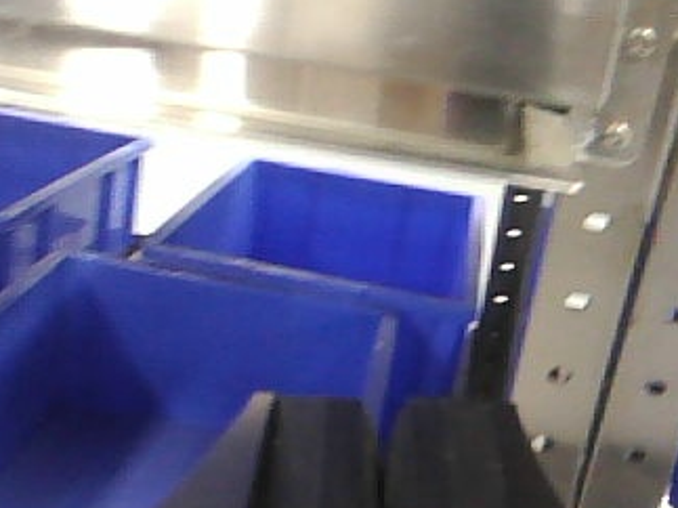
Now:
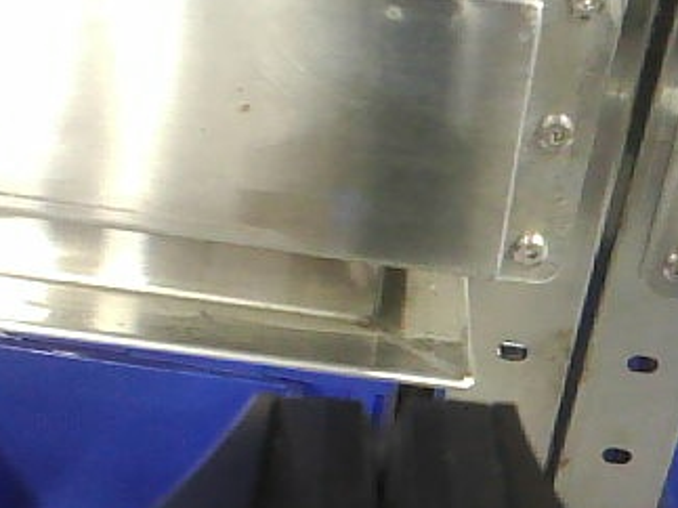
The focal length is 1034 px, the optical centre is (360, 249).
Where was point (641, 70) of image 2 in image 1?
out of view
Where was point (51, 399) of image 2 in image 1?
[178, 317]
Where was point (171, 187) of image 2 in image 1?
[387, 39]
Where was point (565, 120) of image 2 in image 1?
[648, 33]
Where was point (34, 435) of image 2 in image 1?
[162, 348]
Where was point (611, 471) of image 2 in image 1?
[673, 326]
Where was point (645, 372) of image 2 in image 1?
out of view
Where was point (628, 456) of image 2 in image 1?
out of view
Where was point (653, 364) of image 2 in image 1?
out of view
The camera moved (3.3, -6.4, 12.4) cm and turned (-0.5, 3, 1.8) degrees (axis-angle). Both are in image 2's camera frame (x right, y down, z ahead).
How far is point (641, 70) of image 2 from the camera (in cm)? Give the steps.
Match in image 1: out of view, so can't triangulate
Depth by eye: about 37.2 cm
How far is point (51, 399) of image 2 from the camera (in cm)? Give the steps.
Match in image 1: (178, 317)
Lens distortion: small
Corrected for the turn = (178, 317) rotated by (0.5, -3, -1.8) degrees = (124, 315)
Shift in y = 315 - 399 = -84 px
Pixels from centre = 315 - 249 = 66 px
Depth = (focal length * move down - pixels from centre * move ahead) / shift = (1034 * (-6.4) - 66 * 12.4) / (-84) = (-6617.6 - 818.4) / (-84) = -7436 / (-84) = 88.5 cm
